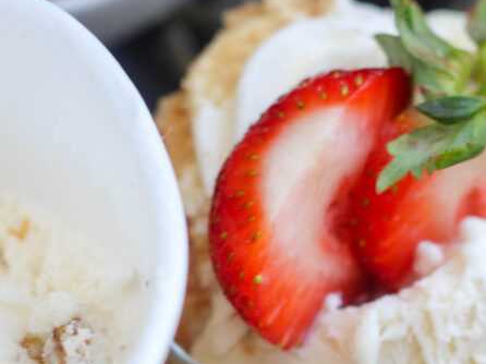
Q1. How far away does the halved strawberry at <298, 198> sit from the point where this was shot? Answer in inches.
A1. It's roughly 11.7 inches from the lens.

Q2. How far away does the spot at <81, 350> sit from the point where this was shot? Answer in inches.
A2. It's roughly 10.5 inches from the lens.

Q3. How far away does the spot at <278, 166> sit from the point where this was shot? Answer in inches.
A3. It's roughly 11.5 inches from the lens.

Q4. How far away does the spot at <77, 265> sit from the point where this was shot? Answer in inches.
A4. It's roughly 10.8 inches from the lens.

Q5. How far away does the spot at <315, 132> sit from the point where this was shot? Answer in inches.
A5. It's roughly 11.6 inches from the lens.

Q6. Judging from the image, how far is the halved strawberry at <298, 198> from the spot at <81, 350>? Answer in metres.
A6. My estimate is 0.047 metres.

